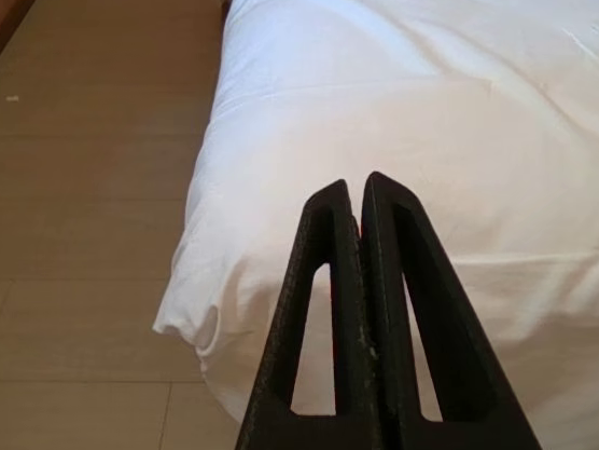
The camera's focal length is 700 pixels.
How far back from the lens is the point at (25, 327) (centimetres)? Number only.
109.9

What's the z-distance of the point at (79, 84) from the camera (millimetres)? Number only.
1602

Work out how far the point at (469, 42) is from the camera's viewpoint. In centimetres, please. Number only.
54.4

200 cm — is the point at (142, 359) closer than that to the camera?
Yep

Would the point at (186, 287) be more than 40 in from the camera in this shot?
Nope

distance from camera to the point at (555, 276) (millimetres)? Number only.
423

